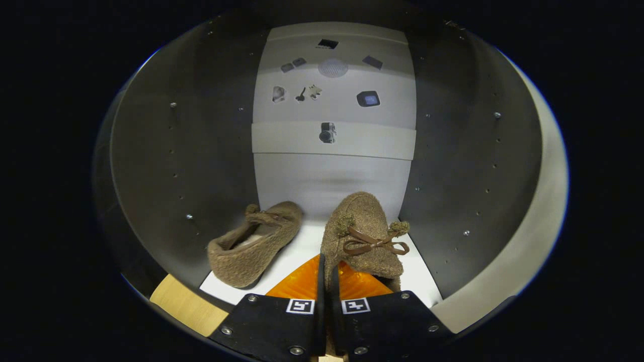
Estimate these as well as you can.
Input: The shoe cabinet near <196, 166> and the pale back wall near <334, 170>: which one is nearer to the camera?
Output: The shoe cabinet
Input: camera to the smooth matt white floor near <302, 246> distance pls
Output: 26.7 cm
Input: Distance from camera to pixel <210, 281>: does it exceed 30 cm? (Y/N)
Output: N
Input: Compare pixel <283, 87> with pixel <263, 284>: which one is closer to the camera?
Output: Pixel <263, 284>
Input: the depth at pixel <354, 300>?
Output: 6.5 cm
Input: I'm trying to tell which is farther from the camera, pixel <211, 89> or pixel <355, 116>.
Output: Pixel <355, 116>
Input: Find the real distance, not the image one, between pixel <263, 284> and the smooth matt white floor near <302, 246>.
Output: 11.0 cm
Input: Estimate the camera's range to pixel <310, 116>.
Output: 29.7 cm
